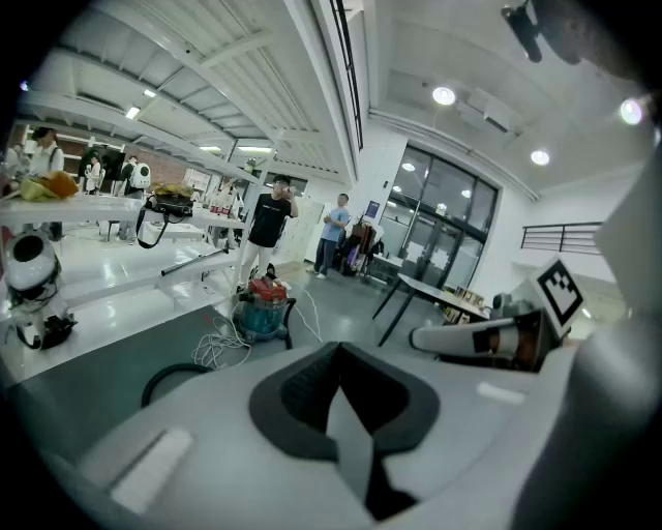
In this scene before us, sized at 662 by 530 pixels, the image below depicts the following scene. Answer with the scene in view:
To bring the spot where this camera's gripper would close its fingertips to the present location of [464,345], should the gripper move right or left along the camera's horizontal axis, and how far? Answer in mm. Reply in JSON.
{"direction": "right", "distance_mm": 102}

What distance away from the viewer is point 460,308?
4.175ft

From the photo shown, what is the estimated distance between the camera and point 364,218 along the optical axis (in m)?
4.371

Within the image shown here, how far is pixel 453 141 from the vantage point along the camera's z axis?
301.7cm

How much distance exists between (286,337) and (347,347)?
1280mm

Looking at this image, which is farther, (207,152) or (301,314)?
(301,314)

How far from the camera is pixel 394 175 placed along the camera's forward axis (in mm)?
4158

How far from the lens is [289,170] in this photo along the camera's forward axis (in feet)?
15.411

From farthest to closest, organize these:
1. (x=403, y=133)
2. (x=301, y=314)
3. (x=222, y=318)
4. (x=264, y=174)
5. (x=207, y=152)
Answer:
(x=403, y=133) → (x=301, y=314) → (x=264, y=174) → (x=222, y=318) → (x=207, y=152)

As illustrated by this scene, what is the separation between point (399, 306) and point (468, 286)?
130.50 inches

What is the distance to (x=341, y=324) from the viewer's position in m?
1.702

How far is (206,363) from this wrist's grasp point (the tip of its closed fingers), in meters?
1.086

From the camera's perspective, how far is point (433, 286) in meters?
4.432

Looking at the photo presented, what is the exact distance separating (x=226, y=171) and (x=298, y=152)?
10.450ft

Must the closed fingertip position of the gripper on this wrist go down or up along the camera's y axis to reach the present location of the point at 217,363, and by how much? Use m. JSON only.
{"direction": "down", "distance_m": 0.562}

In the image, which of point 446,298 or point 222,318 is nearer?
point 222,318

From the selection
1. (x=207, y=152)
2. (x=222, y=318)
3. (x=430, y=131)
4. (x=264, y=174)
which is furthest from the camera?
(x=430, y=131)

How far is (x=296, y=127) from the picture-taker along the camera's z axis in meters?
2.461

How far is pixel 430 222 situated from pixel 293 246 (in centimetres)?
426.0

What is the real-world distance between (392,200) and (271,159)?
4.130 m

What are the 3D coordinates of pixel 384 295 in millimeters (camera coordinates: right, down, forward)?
(1116, 808, 3492)

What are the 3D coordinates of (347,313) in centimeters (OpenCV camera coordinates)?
(14.4, 70.2, 202.5)

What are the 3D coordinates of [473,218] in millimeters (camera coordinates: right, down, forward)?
(4451, -1366, 4010)

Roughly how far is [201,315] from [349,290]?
2.409 m

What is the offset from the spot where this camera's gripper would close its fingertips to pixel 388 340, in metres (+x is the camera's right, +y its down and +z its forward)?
(0.607, 0.883, 1.564)

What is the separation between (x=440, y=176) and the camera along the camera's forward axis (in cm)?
414.9

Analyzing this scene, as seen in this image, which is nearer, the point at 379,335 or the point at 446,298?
the point at 446,298
